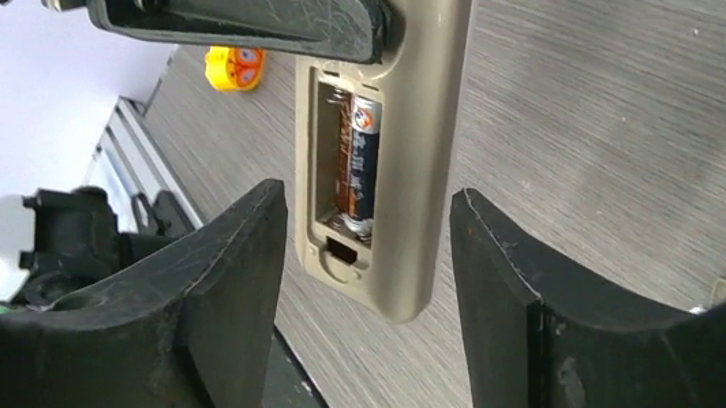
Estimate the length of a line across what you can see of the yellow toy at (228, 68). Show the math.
Actual size ~ 4.8 cm
Edges: (206, 68), (261, 68)
Size in pixels = 261 - 206 = 55 px
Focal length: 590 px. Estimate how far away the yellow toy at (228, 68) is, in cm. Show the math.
Depth = focal length * actual size / size in pixels = 590 * 4.8 / 55 = 51.5 cm
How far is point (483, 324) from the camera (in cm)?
10.0
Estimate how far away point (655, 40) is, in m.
0.296
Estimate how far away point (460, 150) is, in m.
0.365
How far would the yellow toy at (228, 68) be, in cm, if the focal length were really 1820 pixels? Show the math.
Depth = focal length * actual size / size in pixels = 1820 * 4.8 / 55 = 158.8 cm
